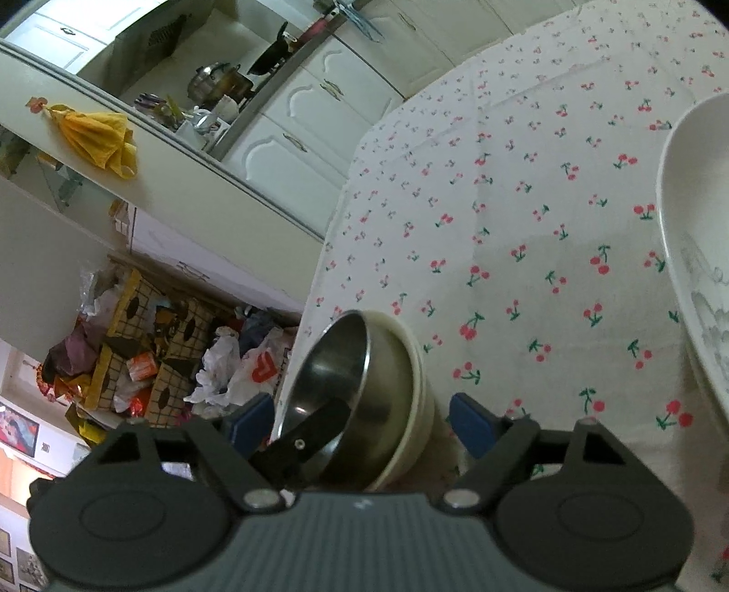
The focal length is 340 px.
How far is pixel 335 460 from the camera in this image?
12.3cm

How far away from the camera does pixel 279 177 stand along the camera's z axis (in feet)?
3.783

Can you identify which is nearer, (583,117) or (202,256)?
(583,117)

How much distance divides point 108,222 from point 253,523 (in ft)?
4.907

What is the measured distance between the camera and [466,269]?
202 millimetres

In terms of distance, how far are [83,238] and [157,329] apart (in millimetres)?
540

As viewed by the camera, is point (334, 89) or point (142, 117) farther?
point (334, 89)

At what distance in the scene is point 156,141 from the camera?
65.6 centimetres

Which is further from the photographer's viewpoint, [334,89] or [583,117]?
[334,89]

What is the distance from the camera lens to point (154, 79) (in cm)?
113.1

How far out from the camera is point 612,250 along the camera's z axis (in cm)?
13.2

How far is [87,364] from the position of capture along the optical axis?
2.999ft

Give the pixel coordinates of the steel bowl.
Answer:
(337, 374)

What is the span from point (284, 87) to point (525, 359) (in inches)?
57.73

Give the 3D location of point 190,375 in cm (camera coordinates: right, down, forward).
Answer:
(-64.5, 20.3, 113.1)

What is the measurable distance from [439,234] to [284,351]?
0.921 metres

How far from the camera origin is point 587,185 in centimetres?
15.6

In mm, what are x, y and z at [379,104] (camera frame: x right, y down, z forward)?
(69, -1097, 1500)
